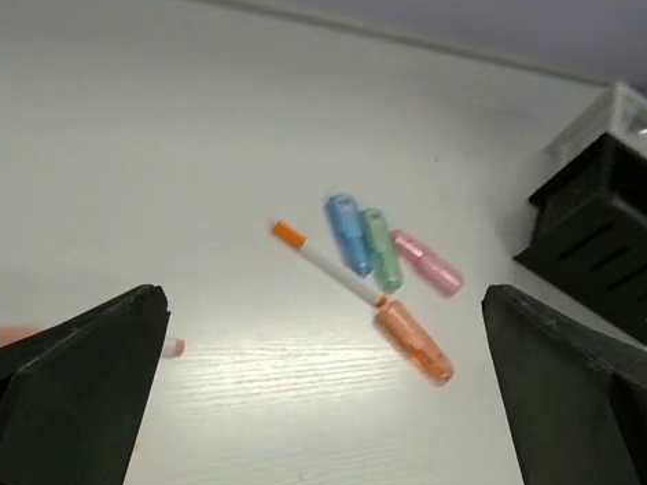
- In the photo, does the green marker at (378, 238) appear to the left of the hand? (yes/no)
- No
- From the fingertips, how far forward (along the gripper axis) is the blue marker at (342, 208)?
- 10.5 inches
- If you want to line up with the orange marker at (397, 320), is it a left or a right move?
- Right
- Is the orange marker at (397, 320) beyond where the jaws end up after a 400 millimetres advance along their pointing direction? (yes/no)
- No
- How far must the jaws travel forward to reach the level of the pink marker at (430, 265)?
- 8.9 inches
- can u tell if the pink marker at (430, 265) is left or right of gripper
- Right
